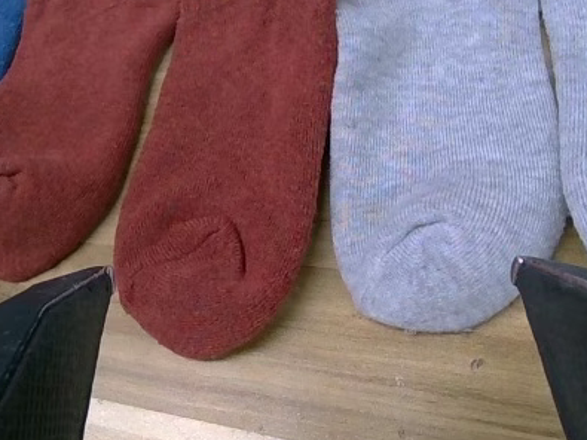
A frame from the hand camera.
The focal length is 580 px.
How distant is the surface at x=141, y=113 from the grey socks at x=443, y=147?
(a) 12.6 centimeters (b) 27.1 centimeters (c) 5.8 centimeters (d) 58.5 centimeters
a
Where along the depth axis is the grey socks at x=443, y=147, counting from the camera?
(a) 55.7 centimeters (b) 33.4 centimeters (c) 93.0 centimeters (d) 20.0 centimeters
d
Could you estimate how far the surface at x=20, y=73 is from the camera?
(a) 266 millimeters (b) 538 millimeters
a
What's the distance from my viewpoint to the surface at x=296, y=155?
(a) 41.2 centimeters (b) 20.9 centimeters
b
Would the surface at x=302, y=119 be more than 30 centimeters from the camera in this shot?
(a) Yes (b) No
b
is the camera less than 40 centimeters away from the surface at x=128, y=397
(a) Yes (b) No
a
